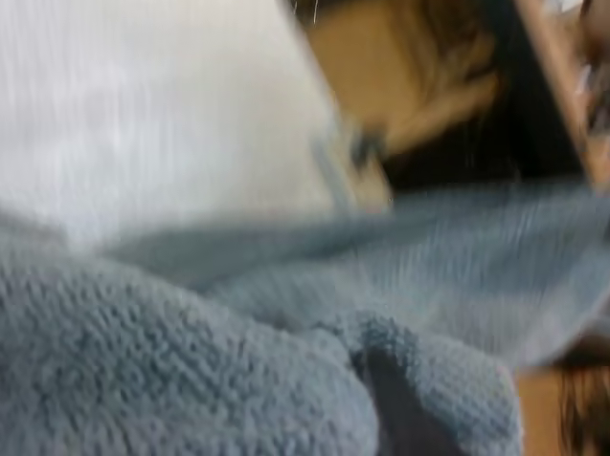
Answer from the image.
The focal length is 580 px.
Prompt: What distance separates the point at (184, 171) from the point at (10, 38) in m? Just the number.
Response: 0.131

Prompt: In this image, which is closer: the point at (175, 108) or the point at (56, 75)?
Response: point at (56, 75)

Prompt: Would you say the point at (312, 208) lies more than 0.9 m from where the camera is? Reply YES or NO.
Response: NO

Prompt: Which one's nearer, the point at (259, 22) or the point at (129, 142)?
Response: point at (129, 142)

